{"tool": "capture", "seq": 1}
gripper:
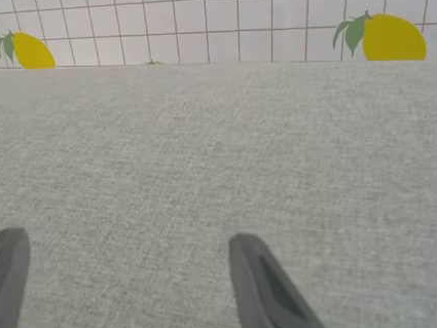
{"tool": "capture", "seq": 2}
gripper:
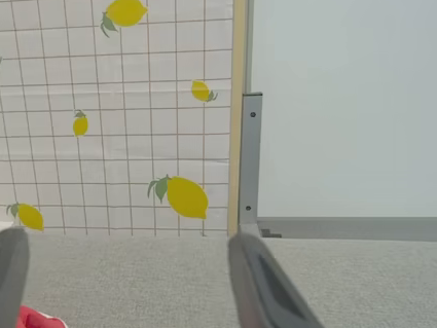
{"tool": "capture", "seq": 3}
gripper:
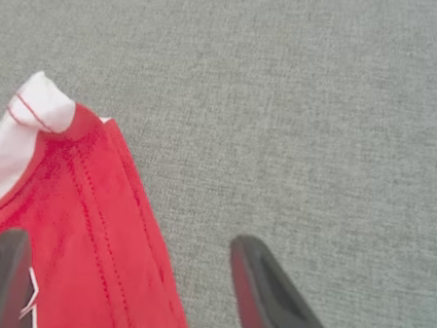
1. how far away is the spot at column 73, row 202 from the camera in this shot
17.2cm
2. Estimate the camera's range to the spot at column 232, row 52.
24.0cm
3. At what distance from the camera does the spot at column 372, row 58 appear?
23.8cm
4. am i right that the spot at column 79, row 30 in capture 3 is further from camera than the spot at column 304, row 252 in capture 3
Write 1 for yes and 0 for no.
1
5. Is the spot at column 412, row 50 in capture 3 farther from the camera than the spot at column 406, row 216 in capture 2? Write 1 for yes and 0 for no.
0
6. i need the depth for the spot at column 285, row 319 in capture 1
8.6cm
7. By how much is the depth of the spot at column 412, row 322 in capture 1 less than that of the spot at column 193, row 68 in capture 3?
10.5cm
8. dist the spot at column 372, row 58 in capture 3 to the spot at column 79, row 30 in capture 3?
13.5cm
